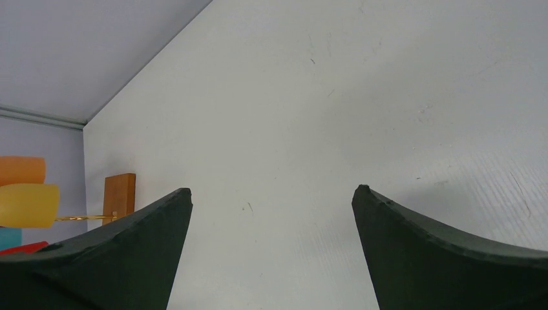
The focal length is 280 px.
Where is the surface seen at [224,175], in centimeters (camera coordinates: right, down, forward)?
(-9.5, 3.5, 53.2)

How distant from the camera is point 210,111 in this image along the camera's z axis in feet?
1.897

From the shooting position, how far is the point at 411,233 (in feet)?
0.283

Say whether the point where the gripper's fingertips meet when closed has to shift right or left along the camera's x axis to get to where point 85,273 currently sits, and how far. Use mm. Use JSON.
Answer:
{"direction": "left", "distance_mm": 44}

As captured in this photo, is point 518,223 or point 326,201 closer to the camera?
point 518,223

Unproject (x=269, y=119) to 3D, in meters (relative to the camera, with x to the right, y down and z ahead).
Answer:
(-0.009, -0.066, 0.490)

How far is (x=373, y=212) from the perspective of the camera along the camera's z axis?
0.390ft

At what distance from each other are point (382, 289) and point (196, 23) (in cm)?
68.6

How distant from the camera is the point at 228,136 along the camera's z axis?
54.0 centimetres

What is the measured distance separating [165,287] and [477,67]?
0.386m

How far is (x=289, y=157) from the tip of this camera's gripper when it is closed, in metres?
0.308

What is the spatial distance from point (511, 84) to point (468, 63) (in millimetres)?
50

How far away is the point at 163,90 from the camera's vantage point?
0.690 meters

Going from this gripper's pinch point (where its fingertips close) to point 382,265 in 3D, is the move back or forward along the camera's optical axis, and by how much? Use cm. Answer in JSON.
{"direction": "back", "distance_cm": 3.9}

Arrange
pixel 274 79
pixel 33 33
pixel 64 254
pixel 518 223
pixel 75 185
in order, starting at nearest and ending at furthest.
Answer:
pixel 64 254 < pixel 518 223 < pixel 274 79 < pixel 33 33 < pixel 75 185

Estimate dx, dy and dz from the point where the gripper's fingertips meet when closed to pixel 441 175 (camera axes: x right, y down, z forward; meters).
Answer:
(0.200, 0.004, 0.182)

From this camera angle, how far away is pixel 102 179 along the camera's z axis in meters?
0.810

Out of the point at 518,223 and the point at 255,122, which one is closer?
the point at 518,223

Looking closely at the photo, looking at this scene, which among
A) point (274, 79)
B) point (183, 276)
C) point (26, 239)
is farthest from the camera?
point (26, 239)

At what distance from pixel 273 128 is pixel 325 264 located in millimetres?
233

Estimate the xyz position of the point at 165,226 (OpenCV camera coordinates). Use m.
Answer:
(-0.044, 0.028, 0.112)

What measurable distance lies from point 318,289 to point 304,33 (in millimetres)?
406

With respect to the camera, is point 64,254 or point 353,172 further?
point 353,172

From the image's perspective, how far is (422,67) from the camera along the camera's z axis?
0.358 metres

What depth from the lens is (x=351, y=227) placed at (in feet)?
1.259

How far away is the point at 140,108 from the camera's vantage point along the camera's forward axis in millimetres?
739

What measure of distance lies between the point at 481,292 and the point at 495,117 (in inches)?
13.00
